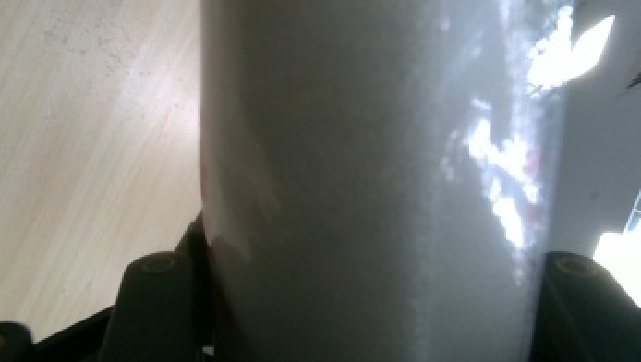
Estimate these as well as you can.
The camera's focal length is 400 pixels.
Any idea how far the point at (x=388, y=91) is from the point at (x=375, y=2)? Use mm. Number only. 11
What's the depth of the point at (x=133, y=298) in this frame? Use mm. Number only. 65
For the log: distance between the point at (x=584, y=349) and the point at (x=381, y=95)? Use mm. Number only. 45
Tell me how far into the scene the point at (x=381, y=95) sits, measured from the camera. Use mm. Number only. 52
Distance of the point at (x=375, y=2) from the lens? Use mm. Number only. 50
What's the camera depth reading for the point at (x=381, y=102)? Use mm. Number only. 53
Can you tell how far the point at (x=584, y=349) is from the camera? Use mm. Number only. 58
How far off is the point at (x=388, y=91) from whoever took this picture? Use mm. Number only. 52
